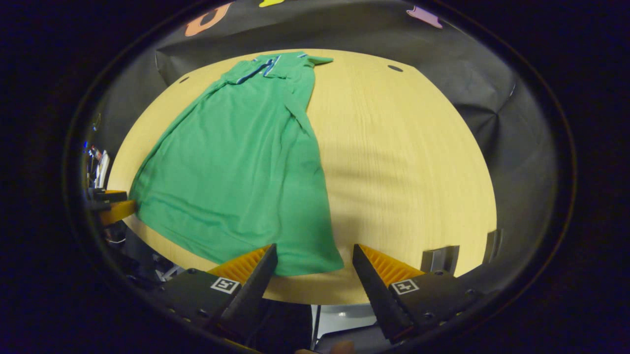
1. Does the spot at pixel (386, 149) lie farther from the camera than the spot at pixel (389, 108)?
No.
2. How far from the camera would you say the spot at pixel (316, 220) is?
150 millimeters.
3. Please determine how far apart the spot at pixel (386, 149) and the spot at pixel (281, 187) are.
142 millimeters.
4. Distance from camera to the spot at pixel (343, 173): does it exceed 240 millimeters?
No.
